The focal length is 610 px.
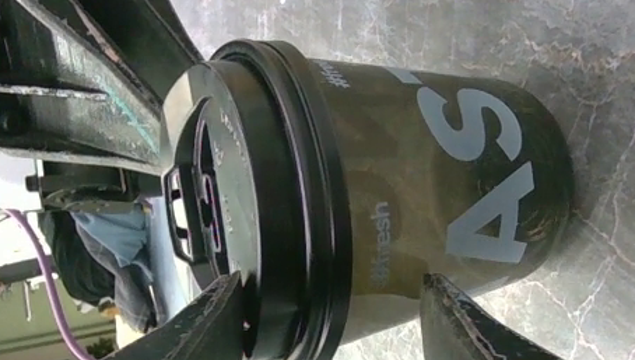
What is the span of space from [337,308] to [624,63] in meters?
0.102

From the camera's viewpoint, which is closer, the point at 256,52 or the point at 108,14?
the point at 256,52

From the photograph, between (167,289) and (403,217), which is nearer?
(403,217)

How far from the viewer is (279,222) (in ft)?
0.423

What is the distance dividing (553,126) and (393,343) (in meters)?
0.147

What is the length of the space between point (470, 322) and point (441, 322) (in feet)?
0.035

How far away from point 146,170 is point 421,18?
0.123 m

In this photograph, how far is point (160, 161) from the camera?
7.71 inches

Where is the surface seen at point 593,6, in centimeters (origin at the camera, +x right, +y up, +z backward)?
(7.7, 4.8, -16.8)

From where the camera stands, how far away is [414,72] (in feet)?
0.563

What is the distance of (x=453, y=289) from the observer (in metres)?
0.127

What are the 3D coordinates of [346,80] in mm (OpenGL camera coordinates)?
(7, 24, -148)

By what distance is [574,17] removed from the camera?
0.175m

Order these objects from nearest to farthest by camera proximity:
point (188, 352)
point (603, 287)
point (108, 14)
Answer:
point (188, 352), point (603, 287), point (108, 14)

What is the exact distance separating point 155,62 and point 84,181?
1.106ft

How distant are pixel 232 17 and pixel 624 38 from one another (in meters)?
0.356

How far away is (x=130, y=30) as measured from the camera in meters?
0.213

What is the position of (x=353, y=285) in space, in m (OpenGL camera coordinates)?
(0.008, -0.024, -0.134)

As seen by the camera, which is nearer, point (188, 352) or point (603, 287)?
point (188, 352)

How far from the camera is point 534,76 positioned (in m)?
0.190

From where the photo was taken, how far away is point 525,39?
19.4 cm

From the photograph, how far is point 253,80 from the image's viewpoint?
141 millimetres

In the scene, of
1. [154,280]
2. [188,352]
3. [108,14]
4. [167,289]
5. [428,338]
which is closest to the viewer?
[188,352]
